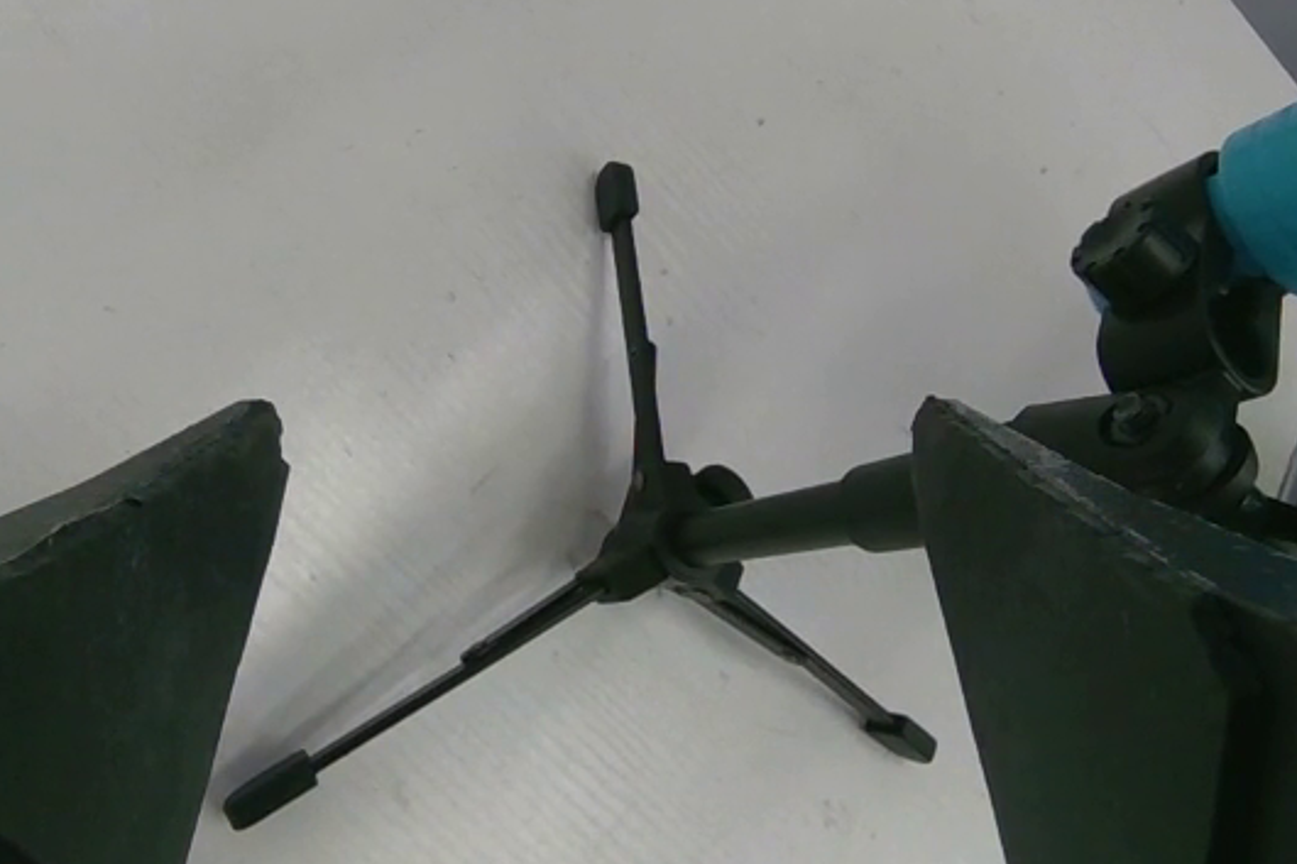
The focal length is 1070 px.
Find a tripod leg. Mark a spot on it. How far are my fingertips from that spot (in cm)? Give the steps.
Where the fingertips would meet: at (603, 426), depth ~ 14.9 cm
Tripod leg: at (285, 779), depth ~ 25.2 cm
Forward = object depth - fingertip depth = 25.2 - 14.9 = 10.3 cm
Right of the fingertips ~ -7.7 cm
Down from the fingertips ~ 9.7 cm
Distance = sqrt(forward**2 + right**2 + down**2) = sqrt(10.3**2 + (-7.7)**2 + 9.7**2) = 16.1 cm
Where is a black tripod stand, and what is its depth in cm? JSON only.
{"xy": [639, 564], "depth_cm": 28.0}
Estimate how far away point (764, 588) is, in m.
0.34
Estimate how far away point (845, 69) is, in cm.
42.2
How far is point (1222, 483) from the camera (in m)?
0.15
